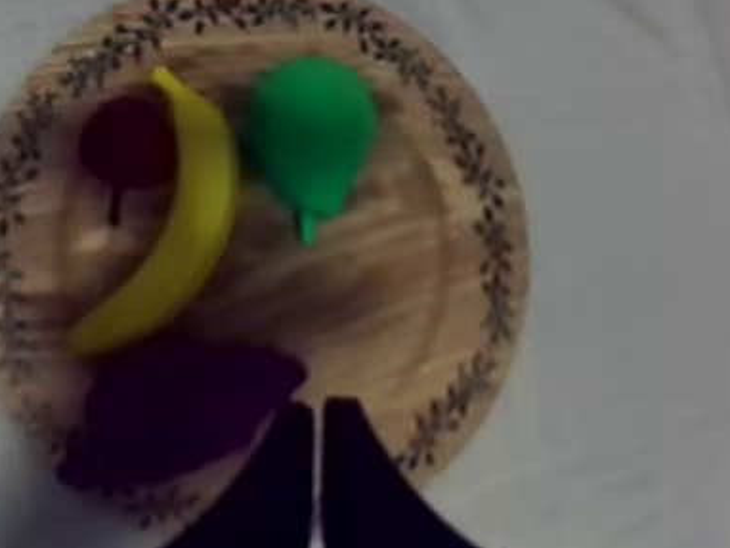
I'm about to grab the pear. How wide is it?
Looks like 7.0 cm.

